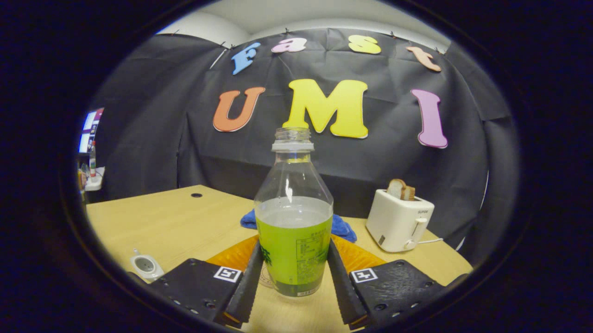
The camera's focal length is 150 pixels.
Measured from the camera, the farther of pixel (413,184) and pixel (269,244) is pixel (413,184).
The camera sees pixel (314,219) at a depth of 9 centimetres.
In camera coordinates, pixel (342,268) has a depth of 7 centimetres.
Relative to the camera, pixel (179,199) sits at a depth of 49 centimetres.
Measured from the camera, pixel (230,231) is 36 centimetres away.
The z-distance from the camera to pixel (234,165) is 71 centimetres.
